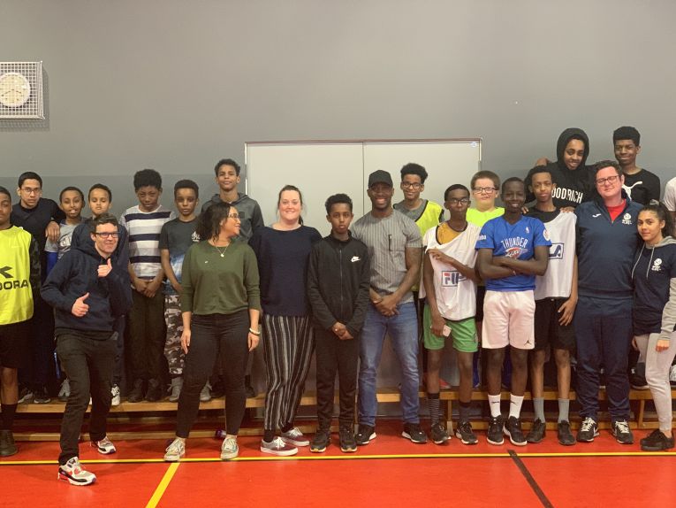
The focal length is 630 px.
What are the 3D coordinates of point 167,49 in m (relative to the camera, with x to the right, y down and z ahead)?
(-1.54, -1.84, 5.71)

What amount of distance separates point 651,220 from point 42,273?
181 inches

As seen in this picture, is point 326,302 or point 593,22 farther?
point 593,22

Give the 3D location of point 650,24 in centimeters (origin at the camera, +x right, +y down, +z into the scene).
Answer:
(283, -207, 574)

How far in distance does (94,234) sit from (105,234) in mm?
81

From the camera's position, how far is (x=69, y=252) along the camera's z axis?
4.18 m

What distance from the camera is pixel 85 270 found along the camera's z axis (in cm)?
417

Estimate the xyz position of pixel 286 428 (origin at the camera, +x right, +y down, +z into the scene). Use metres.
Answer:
(-0.38, 1.30, 4.73)

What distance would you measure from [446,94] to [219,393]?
3.28m

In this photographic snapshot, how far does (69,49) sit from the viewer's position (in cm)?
573

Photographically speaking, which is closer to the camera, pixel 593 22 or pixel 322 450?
pixel 322 450

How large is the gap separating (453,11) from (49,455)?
4946 millimetres

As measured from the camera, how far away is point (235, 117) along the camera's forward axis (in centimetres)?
575

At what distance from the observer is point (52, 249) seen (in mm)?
4957

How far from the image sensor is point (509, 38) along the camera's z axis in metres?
5.71

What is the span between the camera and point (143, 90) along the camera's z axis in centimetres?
574

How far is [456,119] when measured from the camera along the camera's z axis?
18.9ft

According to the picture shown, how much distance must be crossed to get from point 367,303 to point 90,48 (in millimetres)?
3493

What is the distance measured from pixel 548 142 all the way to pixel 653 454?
9.03 feet

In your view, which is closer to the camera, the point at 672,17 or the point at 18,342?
the point at 18,342

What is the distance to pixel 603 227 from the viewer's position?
4727 millimetres
